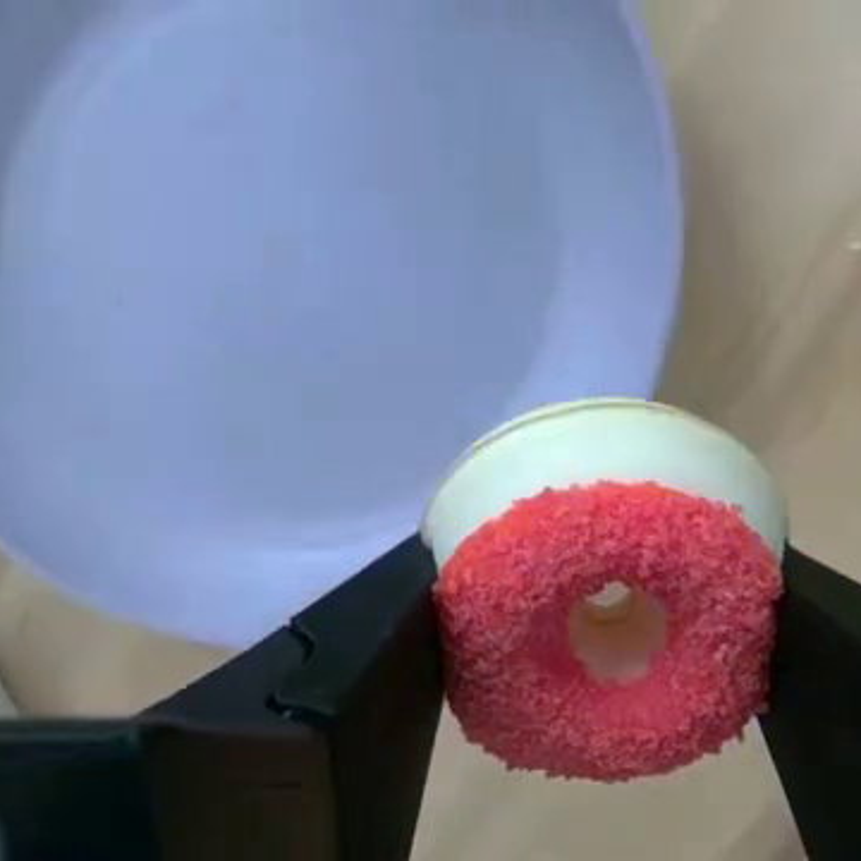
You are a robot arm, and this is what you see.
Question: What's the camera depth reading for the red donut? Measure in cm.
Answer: 9 cm.

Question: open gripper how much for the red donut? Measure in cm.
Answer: 4 cm.

